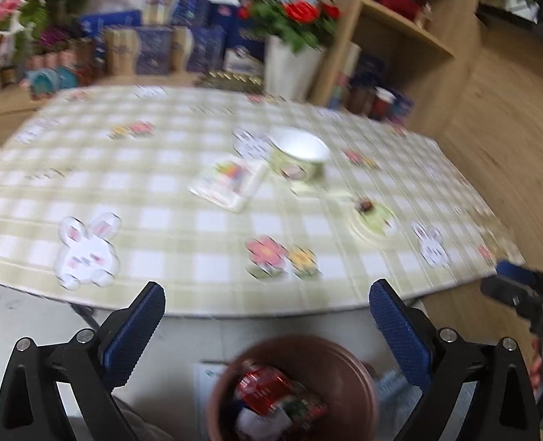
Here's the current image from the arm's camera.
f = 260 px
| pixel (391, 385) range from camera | 39.5 centimetres |
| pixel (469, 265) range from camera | 35.0 centimetres |
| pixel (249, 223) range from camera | 29.9 centimetres |
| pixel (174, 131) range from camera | 40.1 centimetres |
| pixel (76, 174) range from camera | 27.8 centimetres |
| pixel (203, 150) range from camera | 38.1 centimetres |
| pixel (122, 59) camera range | 60.1 centimetres |
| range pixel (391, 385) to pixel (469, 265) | 27.7 centimetres |
